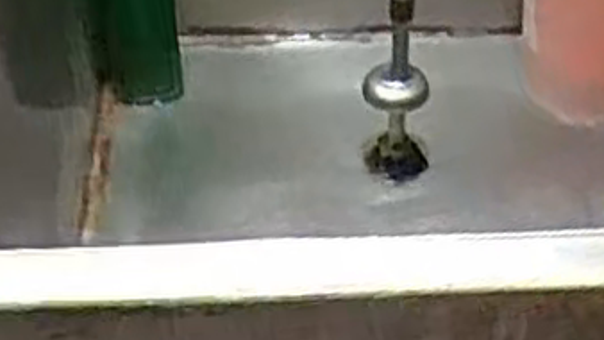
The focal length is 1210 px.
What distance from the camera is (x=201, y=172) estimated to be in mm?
1044

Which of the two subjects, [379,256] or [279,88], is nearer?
[379,256]

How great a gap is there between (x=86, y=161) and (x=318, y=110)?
0.216 metres

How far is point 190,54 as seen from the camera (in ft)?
3.633

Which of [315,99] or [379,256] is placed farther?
[315,99]

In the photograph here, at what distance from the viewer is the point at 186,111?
108.7 centimetres

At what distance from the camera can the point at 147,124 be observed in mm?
1070

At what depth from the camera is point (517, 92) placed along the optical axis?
1.079m

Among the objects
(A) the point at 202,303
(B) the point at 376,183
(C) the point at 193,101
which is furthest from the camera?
(C) the point at 193,101

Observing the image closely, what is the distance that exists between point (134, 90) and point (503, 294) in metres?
0.736

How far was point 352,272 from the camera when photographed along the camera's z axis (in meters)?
0.405

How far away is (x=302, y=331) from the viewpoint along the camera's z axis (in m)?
0.402

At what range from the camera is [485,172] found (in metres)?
1.019

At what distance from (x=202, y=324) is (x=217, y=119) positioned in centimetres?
70.3

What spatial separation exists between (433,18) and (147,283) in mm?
784

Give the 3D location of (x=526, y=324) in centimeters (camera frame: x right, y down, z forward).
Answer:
(7.6, 5.2, 40.7)

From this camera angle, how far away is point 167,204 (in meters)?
1.024

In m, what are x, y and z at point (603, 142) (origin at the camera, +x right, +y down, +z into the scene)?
(0.263, -0.024, 1.041)

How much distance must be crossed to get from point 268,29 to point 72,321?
30.01 inches

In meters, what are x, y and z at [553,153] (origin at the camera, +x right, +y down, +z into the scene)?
(0.216, -0.014, 1.029)

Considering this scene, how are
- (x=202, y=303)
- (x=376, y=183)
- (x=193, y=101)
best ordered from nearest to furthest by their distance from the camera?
(x=202, y=303)
(x=376, y=183)
(x=193, y=101)

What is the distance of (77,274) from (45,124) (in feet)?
2.147

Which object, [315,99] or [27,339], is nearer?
[27,339]
